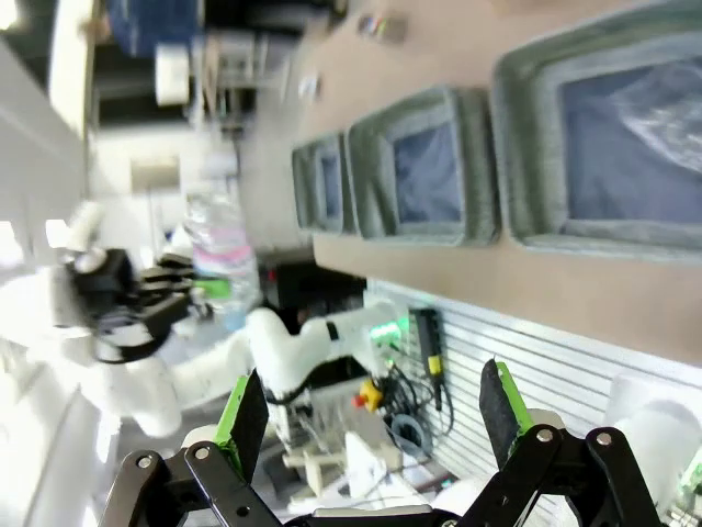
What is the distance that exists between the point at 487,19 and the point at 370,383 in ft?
3.332

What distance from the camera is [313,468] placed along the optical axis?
2241 millimetres

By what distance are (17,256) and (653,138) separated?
3.759m

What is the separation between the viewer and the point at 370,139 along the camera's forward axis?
73.8cm

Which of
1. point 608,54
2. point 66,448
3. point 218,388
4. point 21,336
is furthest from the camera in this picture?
point 66,448

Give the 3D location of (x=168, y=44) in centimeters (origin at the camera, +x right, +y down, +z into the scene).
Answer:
(-121.3, -154.1, 223.3)

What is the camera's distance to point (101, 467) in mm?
3373

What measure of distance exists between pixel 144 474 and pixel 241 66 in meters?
5.812

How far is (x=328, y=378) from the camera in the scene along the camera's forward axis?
3.138 metres

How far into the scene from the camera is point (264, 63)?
14.596ft

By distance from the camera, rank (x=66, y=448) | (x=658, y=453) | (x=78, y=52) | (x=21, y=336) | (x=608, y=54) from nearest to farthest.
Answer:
(x=608, y=54) → (x=658, y=453) → (x=21, y=336) → (x=66, y=448) → (x=78, y=52)

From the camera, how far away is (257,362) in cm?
94.1

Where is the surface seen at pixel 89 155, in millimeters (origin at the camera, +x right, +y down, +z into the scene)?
(-4130, -1873, 5336)

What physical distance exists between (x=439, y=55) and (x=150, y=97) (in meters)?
6.665

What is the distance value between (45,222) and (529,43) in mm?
4491

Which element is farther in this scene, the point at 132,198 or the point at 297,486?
the point at 132,198

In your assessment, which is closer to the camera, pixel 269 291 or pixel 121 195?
pixel 269 291

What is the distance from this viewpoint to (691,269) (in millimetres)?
290

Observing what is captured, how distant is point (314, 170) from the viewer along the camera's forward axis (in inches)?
41.79

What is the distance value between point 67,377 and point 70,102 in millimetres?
4236

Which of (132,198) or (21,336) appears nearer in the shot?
(21,336)

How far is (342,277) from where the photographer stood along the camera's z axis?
2275 mm

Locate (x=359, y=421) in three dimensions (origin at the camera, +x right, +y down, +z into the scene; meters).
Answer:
(0.076, 0.999, 2.603)
